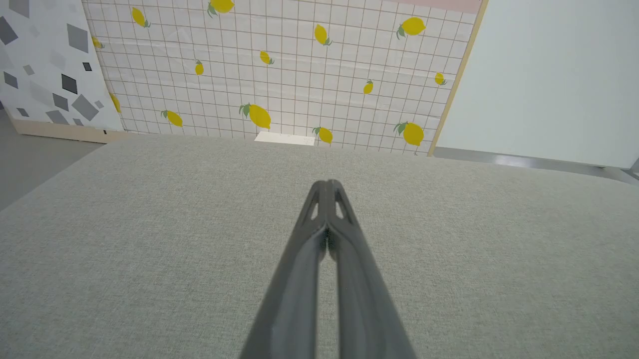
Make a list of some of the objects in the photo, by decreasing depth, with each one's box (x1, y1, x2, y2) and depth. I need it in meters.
lemon print panel: [312, 127, 332, 144], 0.948 m
lemon print panel: [161, 110, 183, 127], 0.944 m
white board: [255, 131, 315, 146], 0.925 m
lemon print panel: [394, 122, 424, 146], 0.923 m
lemon print panel: [239, 103, 271, 129], 0.919 m
lemon print panel: [314, 24, 332, 45], 0.760 m
lemon print panel: [132, 7, 151, 28], 0.753 m
lemon print panel: [396, 17, 426, 39], 0.734 m

